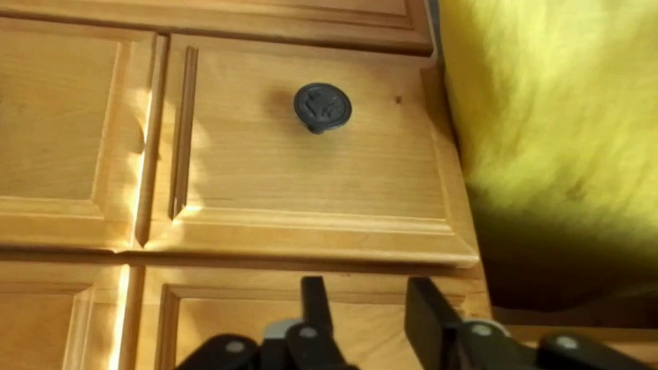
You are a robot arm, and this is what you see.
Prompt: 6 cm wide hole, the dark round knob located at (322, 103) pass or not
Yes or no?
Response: yes

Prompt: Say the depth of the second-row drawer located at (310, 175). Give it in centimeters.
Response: 26 cm

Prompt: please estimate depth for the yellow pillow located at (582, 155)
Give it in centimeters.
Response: 26 cm

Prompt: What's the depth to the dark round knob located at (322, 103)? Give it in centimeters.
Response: 26 cm

